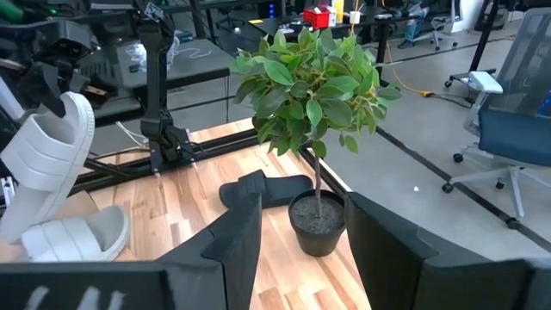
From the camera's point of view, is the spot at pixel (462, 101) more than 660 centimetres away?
no

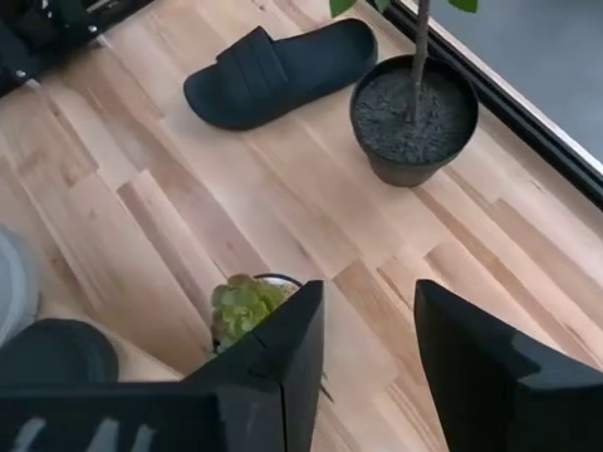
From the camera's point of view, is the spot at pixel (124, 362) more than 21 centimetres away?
yes

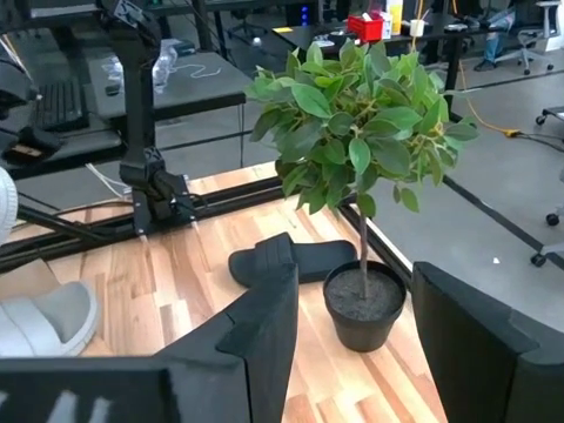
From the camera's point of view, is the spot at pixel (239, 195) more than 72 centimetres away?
yes

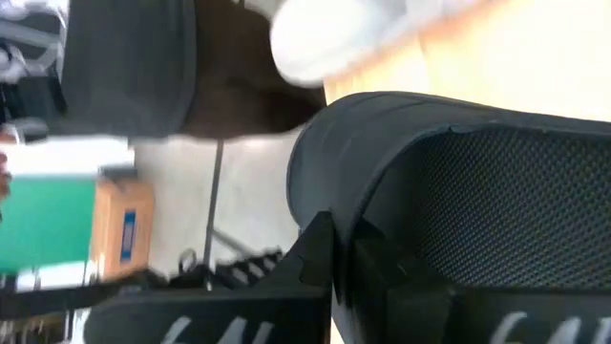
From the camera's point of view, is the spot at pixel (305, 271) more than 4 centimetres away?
yes

